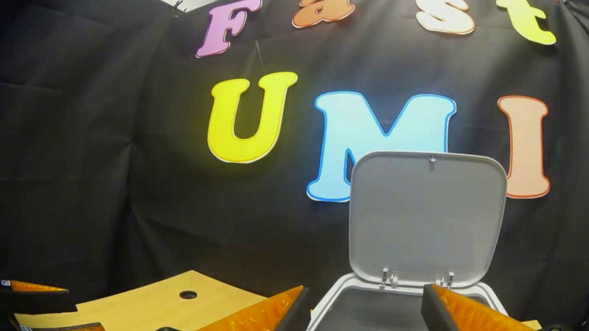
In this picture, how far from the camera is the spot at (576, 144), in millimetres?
350 millimetres
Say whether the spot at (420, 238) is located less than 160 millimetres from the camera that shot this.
No
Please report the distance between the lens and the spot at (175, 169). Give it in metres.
0.805 metres
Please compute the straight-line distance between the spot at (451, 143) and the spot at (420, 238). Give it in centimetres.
36.0 centimetres
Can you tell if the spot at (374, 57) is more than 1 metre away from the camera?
No
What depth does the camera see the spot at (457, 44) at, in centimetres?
51.6 centimetres
